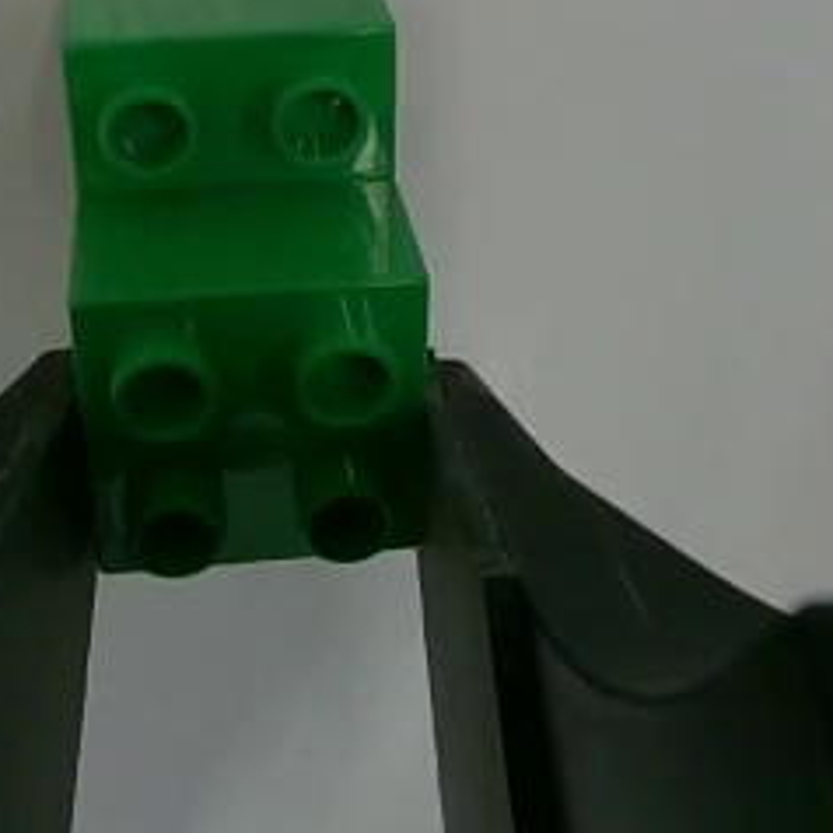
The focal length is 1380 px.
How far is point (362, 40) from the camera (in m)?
0.129
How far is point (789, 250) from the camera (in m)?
0.193
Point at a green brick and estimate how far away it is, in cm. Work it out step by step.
Pixel: (208, 75)
Edge pixels: (68, 83), (393, 69)
Apparent size = sqrt((393 - 68)^2 + (83 - 69)^2) = 325 px
Actual size ≈ 3.0 cm
Distance = focal length * actual size / apparent size = 1380 * 3.0 / 325 = 12.7 cm
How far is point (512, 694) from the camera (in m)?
0.075
